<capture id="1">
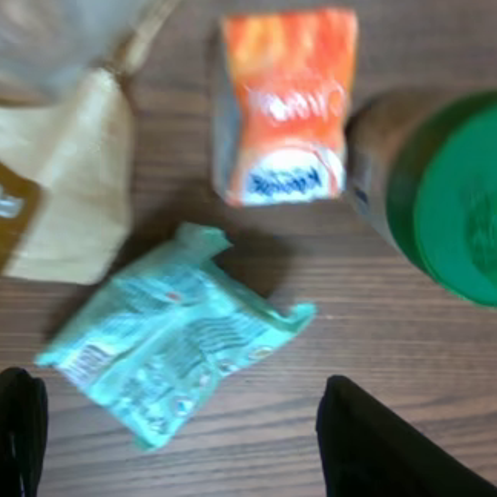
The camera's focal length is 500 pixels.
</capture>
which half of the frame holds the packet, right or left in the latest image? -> left
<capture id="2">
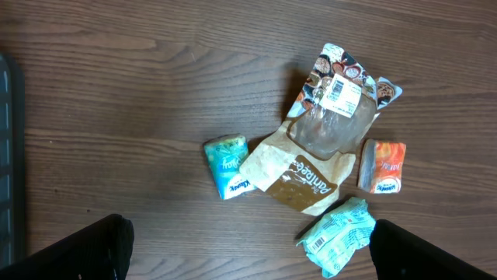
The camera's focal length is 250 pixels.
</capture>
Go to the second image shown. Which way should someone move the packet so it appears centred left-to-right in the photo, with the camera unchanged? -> left
